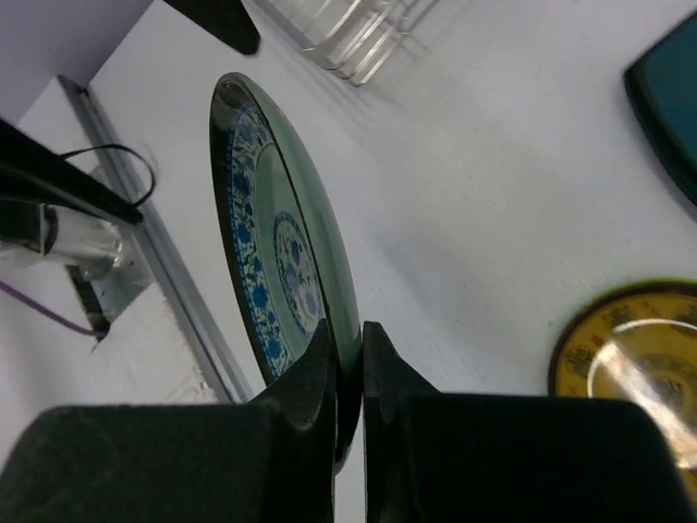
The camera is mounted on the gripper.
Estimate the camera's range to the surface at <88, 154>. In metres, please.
about 0.577 metres
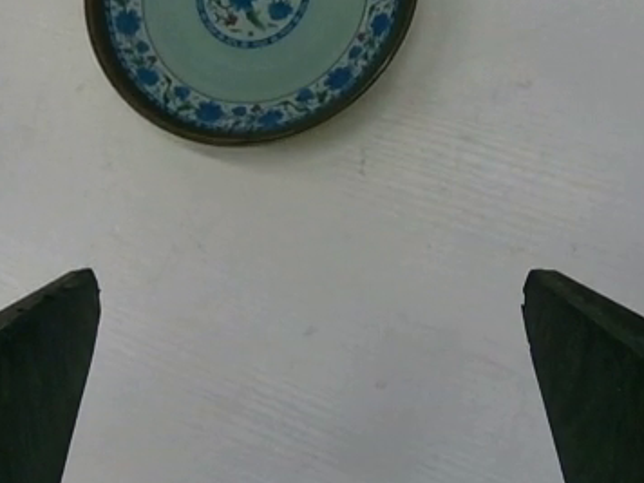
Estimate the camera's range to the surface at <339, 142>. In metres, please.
about 0.324 metres
